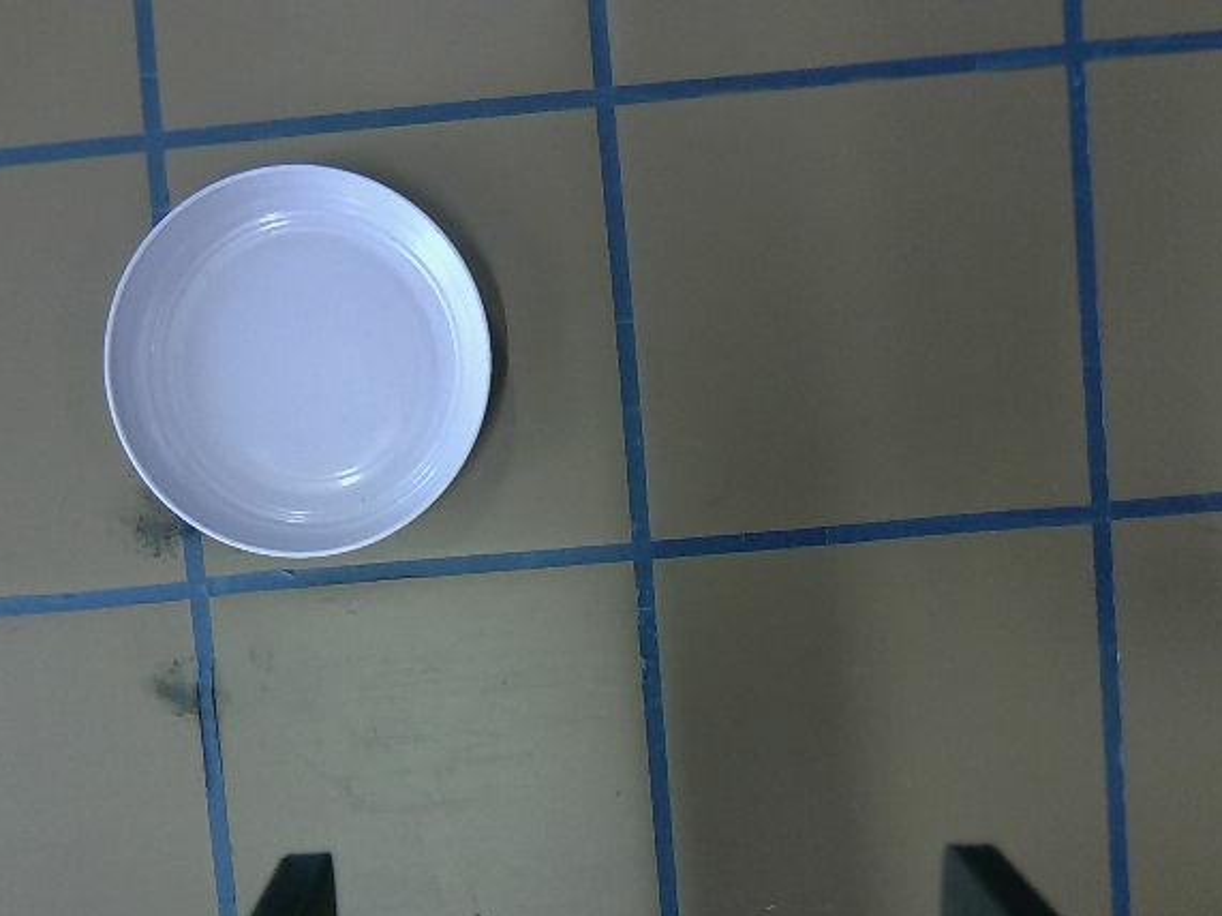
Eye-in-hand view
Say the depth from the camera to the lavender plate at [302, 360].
Around 20.6 inches

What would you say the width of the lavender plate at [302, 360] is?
Around 7.8 inches

